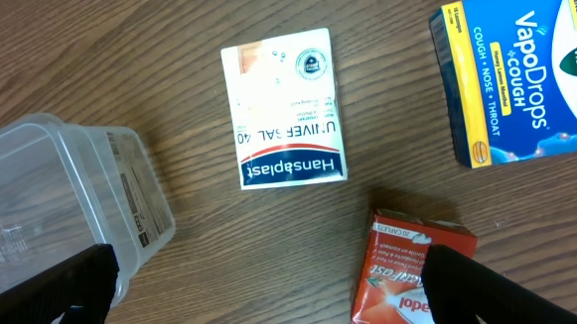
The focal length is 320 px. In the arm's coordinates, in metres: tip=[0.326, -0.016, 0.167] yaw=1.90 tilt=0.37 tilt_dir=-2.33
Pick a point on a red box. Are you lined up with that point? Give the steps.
Red box: pixel (390, 300)
Where the gripper would land: (300, 173)
Offset right in the image ≈ 0.068 m
Offset up in the image ≈ -0.093 m
Image right, in the arm's axes = (cos(yaw), sin(yaw)) = (cos(1.90), sin(1.90)) = (-0.323, 0.946)
Image up, in the arm's axes = (-sin(yaw), cos(yaw)) = (-0.946, -0.323)
Move = offset right × image right + offset up × image up = 0.068 × (-0.323, 0.946) + (-0.093) × (-0.946, -0.323) = (0.066, 0.094) m
Target = tip + move = (0.326, -0.016) + (0.066, 0.094) = (0.392, 0.078) m
Length of the move = √(0.066² + 0.094²) = 0.115 m
Lined up (within 0.02 m)? 0.115 ≥ 0.02, so no
